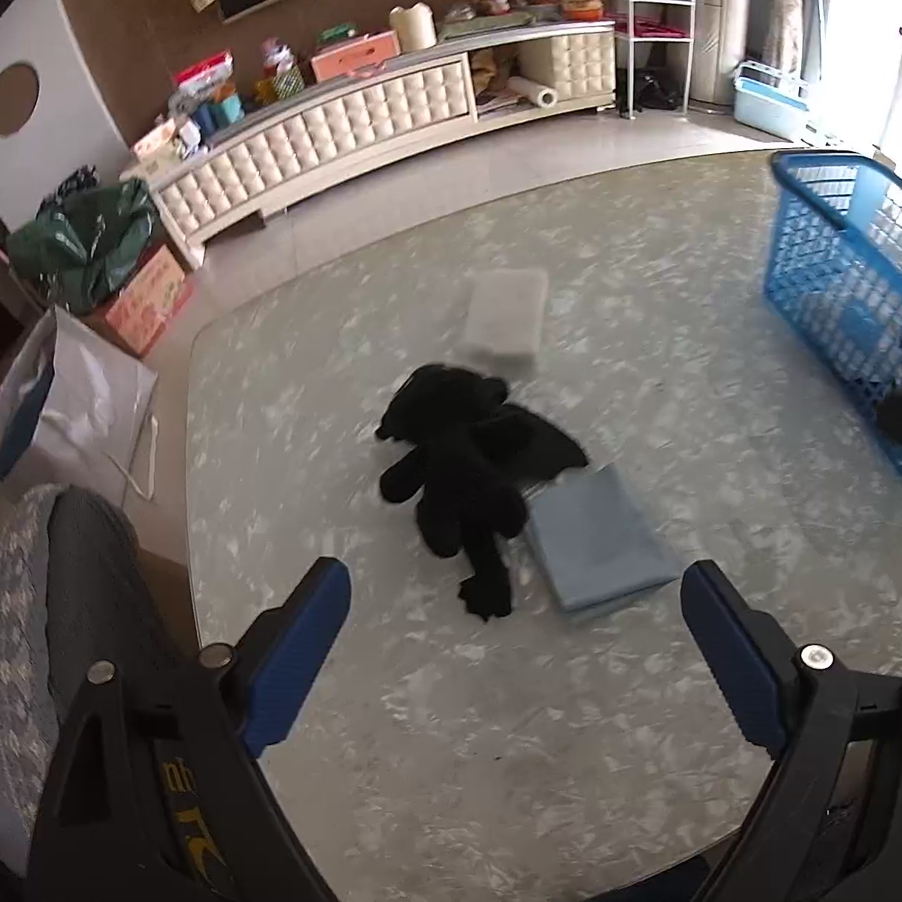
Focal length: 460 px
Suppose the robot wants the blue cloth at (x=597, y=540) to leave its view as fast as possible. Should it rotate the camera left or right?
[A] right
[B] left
[B]
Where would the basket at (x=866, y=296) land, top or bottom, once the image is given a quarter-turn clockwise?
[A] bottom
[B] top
[A]
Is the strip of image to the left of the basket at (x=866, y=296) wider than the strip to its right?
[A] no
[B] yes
[B]
